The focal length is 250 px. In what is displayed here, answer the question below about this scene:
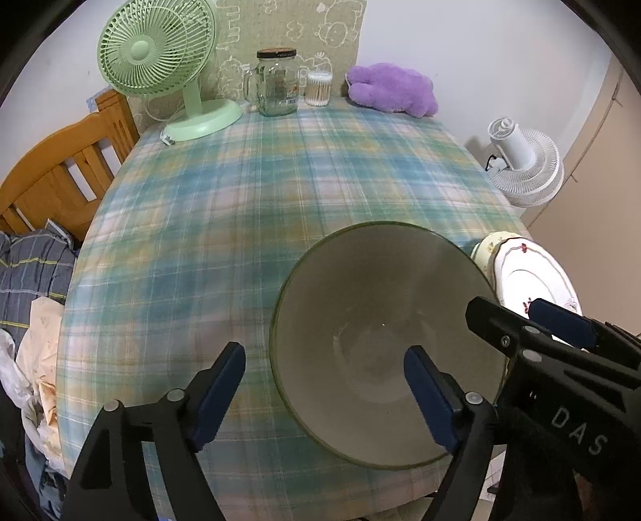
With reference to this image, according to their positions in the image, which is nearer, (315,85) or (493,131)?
(315,85)

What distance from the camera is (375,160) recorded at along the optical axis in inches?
13.52

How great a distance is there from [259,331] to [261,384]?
0.047 m

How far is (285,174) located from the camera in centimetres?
30.8

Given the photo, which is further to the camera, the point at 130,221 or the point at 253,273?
the point at 130,221

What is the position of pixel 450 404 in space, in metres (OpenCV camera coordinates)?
(0.043, 0.042, 0.067)

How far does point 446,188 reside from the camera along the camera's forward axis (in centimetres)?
33.1

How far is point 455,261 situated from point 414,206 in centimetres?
19.0

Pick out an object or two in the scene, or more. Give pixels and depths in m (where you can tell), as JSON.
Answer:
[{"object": "cotton swab container", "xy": [319, 88], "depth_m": 0.404}, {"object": "lidded glass jar", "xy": [277, 84]}, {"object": "glass bowl", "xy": [385, 341]}, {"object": "purple plush toy", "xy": [393, 90], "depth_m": 0.413}, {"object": "plaid tablecloth", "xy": [248, 225], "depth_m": 0.260}, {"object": "wooden chair", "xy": [60, 176]}]

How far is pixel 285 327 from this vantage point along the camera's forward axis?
0.112 m

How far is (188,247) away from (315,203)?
15.6 centimetres

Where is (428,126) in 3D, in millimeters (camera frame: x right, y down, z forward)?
(243, -351, 449)

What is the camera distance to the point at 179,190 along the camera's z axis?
28.4cm

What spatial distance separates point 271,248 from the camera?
24.7 cm

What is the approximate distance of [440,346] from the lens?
146 millimetres

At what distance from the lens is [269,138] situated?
14.02 inches

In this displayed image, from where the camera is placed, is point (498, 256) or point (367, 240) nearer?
point (367, 240)

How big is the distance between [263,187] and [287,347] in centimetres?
24.2
